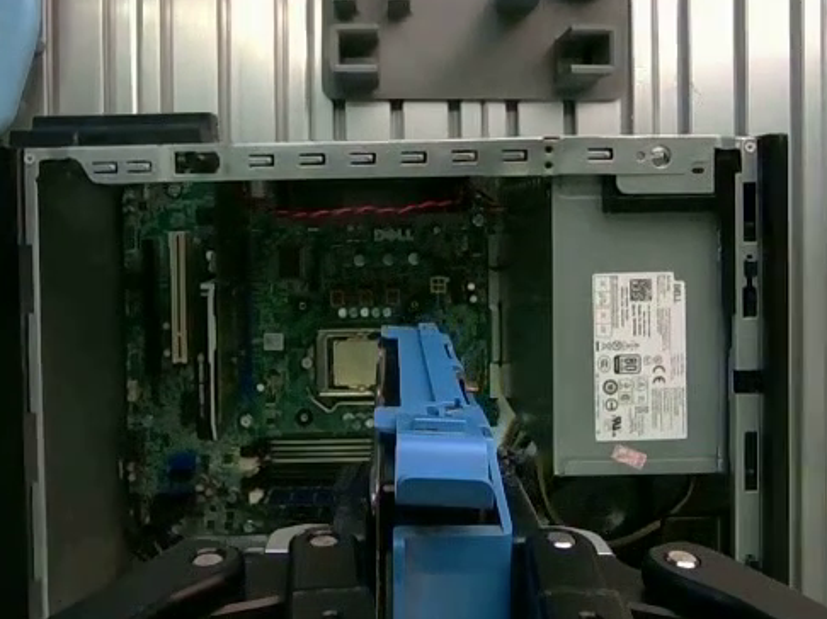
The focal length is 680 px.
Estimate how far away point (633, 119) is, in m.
0.463
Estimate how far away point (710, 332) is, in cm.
30.7
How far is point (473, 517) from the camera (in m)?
0.126
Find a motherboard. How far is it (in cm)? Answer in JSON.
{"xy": [264, 293], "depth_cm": 45.0}
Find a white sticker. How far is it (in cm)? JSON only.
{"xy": [638, 306], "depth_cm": 30.8}
